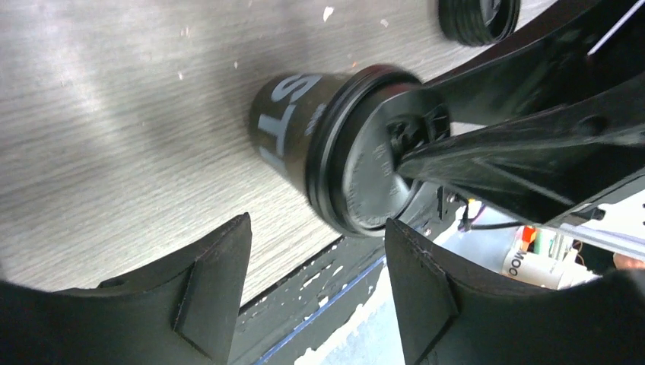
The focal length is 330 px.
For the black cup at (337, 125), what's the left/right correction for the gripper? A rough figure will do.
Right 1 centimetre

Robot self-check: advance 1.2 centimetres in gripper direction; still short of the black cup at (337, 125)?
Yep

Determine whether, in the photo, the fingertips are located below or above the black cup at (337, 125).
Below

